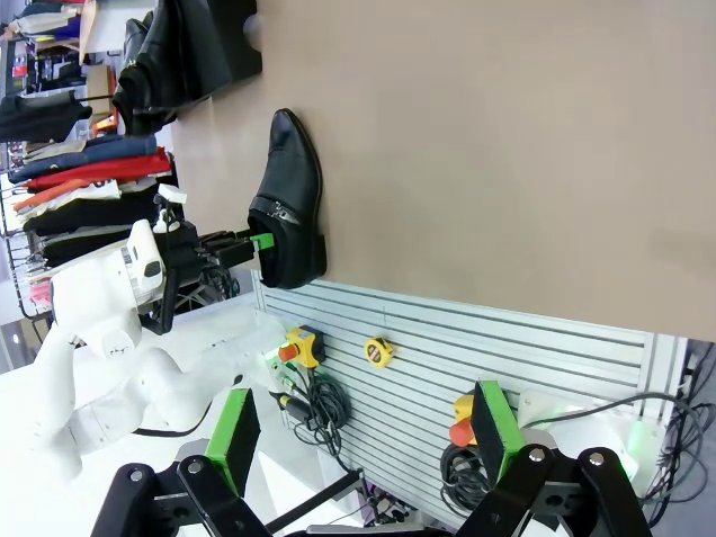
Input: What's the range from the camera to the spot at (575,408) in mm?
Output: ~519 millimeters.
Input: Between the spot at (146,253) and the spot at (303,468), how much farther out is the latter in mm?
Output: ~655 millimeters.
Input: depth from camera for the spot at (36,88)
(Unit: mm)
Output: ~4279 millimeters.
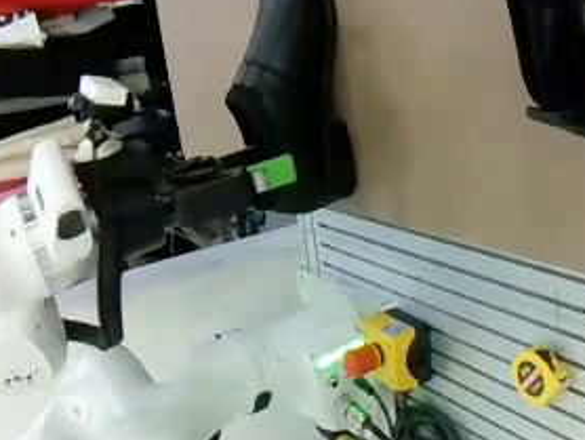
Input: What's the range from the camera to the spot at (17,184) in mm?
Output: ~1888 millimeters.
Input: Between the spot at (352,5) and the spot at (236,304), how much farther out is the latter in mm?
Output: ~1571 millimeters.
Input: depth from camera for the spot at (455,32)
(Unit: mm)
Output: ~549 millimeters.
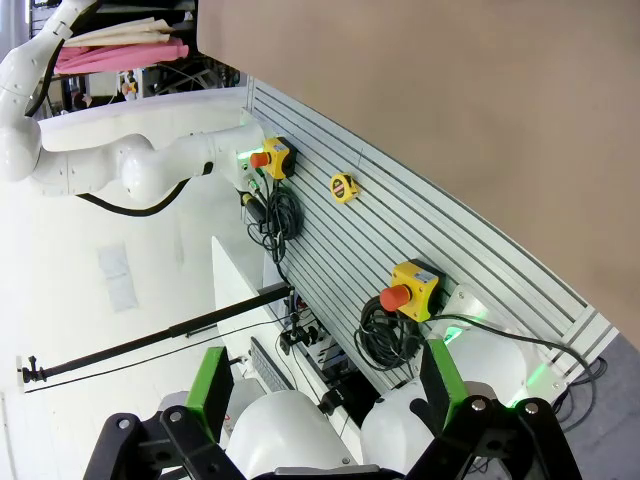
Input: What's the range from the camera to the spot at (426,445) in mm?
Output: ~364 millimeters.
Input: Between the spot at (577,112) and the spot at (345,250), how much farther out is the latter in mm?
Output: ~582 millimeters.
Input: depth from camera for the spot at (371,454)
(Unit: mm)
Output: ~384 millimeters.
